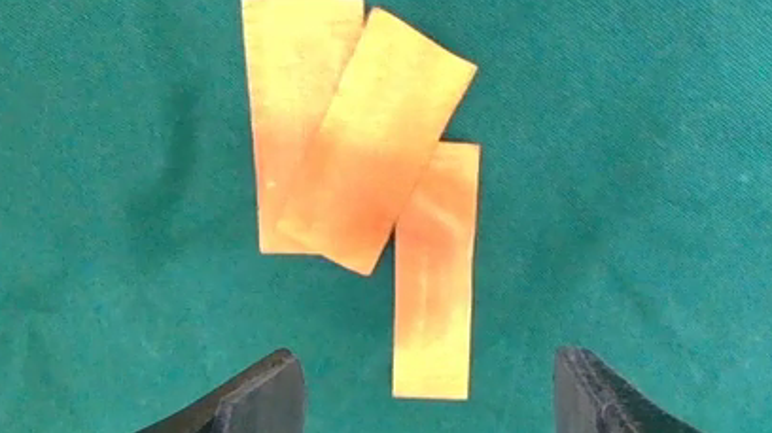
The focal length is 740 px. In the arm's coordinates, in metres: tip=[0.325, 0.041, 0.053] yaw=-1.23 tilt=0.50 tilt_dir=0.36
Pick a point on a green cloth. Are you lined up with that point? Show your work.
Green cloth: at (735, 195)
Going straight down, the gripper lands at: (433, 299)
Gap right in the picture: about 0.069 m
Gap up in the picture: about 0.025 m
Picture right, in the arm's axes = (cos(yaw), sin(yaw)) = (cos(-1.23), sin(-1.23)) = (0.334, -0.942)
Picture up, in the arm's axes = (-sin(yaw), cos(yaw)) = (0.942, 0.334)
Move = gap right * picture right + gap up * picture up = 0.069 * (0.334, -0.942) + 0.025 * (0.942, 0.334) = (0.047, -0.057) m
Goal = tip + move = (0.325, 0.041) + (0.047, -0.057) = (0.372, -0.016) m
Distance to move = sqrt(0.047^2 + (-0.057)^2) = 0.074 m
Lined up (within 0.02 m)? 0.074 >= 0.02, so no
